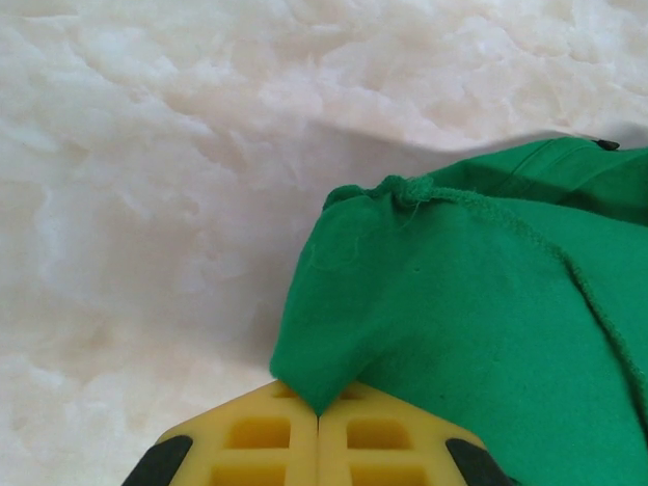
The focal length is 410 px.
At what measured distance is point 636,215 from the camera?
0.209 meters

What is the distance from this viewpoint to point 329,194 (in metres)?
0.189

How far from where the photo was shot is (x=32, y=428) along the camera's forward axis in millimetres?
154

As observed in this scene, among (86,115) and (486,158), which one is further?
(486,158)

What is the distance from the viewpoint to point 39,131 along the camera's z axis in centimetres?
17.5

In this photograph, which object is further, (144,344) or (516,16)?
(516,16)

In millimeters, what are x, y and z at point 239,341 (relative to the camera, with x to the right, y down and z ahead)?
(-36, 42, 175)

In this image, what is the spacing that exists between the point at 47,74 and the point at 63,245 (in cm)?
8.0

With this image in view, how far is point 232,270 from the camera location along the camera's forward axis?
18.0 cm

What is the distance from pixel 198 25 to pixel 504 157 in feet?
0.543

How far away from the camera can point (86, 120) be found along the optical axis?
0.180 m

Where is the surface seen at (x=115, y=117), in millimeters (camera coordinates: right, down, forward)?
(-95, -57, 183)

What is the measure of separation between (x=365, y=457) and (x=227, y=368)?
0.402 feet

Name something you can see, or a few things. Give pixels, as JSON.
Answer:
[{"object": "green cloth", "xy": [479, 305]}]

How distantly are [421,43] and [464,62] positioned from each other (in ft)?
0.086

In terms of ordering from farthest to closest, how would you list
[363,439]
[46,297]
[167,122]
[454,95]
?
[454,95] → [167,122] → [46,297] → [363,439]

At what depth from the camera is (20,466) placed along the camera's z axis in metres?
0.151

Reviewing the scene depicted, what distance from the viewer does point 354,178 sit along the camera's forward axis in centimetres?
19.8
